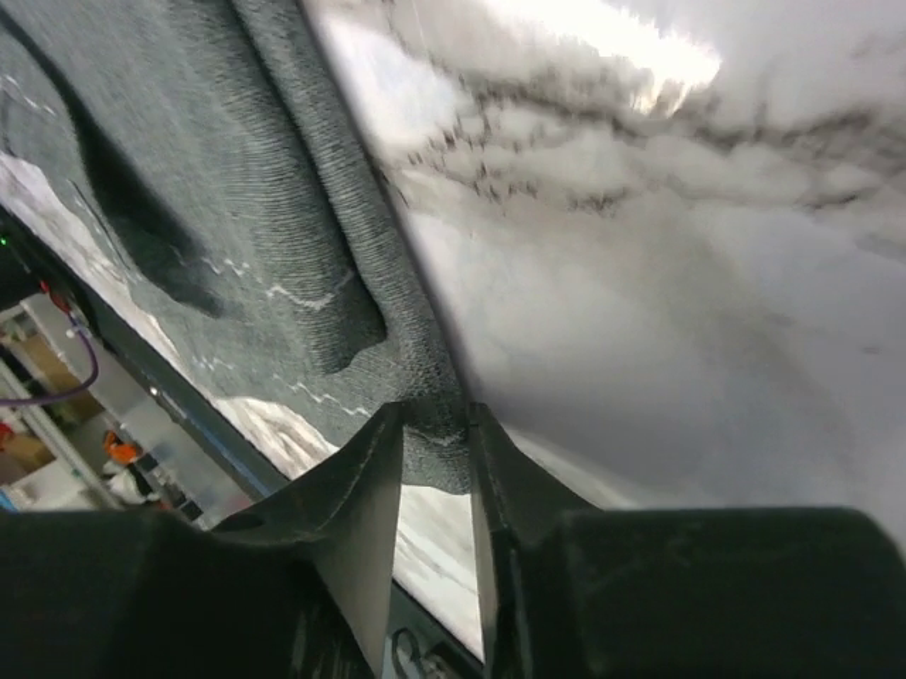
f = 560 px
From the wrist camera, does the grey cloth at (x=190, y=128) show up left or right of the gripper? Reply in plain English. Should be left.
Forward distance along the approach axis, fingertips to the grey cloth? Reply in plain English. 62mm from the fingertips.
